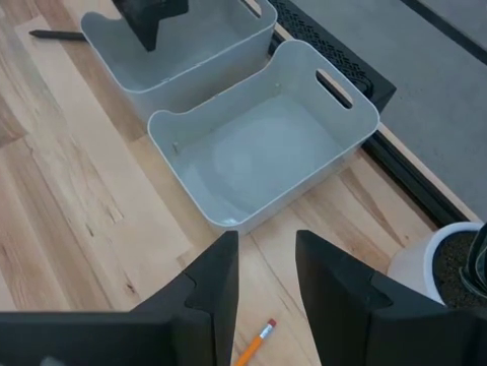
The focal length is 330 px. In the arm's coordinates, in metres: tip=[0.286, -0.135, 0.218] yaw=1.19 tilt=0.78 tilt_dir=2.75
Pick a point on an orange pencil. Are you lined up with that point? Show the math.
Orange pencil: pixel (256, 345)
Where the gripper would land if lowered vertically: (242, 301)
Offset right in the image: about 0.012 m
Offset up in the image: about -0.040 m
Image right, in the arm's axes = (cos(yaw), sin(yaw)) = (cos(1.19), sin(1.19)) = (0.372, 0.928)
Image up, in the arm's axes = (-sin(yaw), cos(yaw)) = (-0.928, 0.372)
Move = offset right * image right + offset up * image up = 0.012 * (0.372, 0.928) + (-0.040) * (-0.928, 0.372) = (0.042, -0.004) m
New position = tip + move = (0.286, -0.135) + (0.042, -0.004) = (0.328, -0.139) m
Distance to move = sqrt(0.042^2 + (-0.004)^2) = 0.042 m
Lined up (within 0.02 m)? 0.042 >= 0.02, so no
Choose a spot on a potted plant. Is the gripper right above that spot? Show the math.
Potted plant: pixel (481, 264)
Where the gripper would land if lowered vertically: (242, 301)
Offset right in the image: about 0.160 m
Offset up in the image: about 0.013 m
Image right, in the arm's axes = (cos(yaw), sin(yaw)) = (cos(1.19), sin(1.19)) = (0.372, 0.928)
Image up, in the arm's axes = (-sin(yaw), cos(yaw)) = (-0.928, 0.372)
Move = offset right * image right + offset up * image up = 0.160 * (0.372, 0.928) + 0.013 * (-0.928, 0.372) = (0.047, 0.153) m
New position = tip + move = (0.286, -0.135) + (0.047, 0.153) = (0.333, 0.018) m
Distance to move = sqrt(0.047^2 + 0.153^2) = 0.160 m
Lined up (within 0.02 m)? 0.160 >= 0.02, so no
